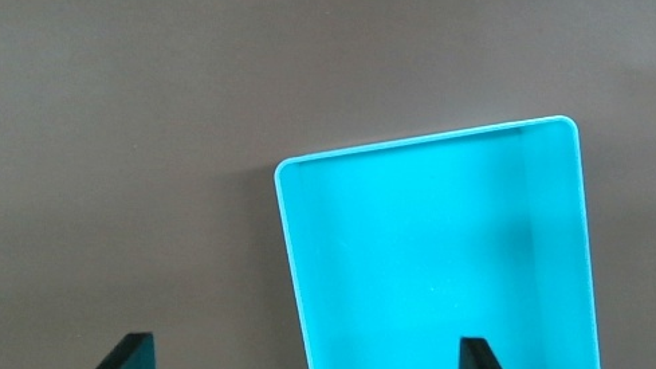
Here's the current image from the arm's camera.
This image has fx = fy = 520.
Looking down the gripper's axis, the fingertips are behind the turquoise bin seen at (429, 240) by 13.5 inches.
To bring the tool in line with the turquoise bin seen at (429, 240), nudge it right.
